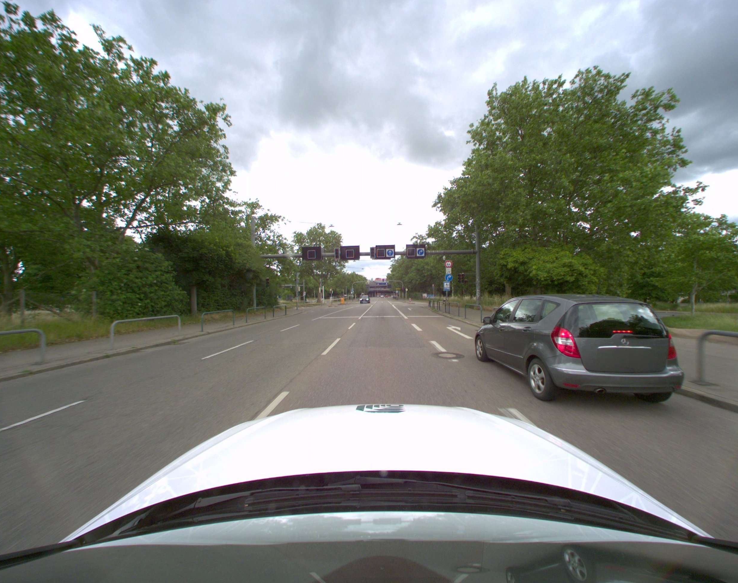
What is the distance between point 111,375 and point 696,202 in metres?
24.2

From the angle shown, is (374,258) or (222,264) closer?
(222,264)

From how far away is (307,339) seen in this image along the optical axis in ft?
34.6

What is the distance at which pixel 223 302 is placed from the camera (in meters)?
23.2

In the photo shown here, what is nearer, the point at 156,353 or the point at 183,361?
the point at 183,361

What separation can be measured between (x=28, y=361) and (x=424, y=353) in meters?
9.99

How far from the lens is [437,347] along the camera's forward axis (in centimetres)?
833

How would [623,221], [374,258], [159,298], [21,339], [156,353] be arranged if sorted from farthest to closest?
[374,258]
[623,221]
[159,298]
[21,339]
[156,353]

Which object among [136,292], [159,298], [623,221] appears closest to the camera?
[136,292]

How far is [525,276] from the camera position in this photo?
17.9 m

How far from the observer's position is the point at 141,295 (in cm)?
1488

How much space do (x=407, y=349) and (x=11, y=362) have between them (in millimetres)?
10112

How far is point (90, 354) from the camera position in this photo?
842 cm

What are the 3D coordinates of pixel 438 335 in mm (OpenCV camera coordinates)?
(2645, 1659, 10908)

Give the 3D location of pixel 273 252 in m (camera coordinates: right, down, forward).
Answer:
(-10.22, -4.07, 31.46)

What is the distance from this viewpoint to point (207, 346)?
9.71 m

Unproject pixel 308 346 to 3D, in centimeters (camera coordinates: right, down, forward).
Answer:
(-184, 166, 884)

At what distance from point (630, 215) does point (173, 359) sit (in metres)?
22.5

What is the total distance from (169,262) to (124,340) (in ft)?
23.0

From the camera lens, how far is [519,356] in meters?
4.81

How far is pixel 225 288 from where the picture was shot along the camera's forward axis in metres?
23.6

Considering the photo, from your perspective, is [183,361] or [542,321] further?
[183,361]

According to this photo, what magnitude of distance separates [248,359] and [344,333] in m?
5.07
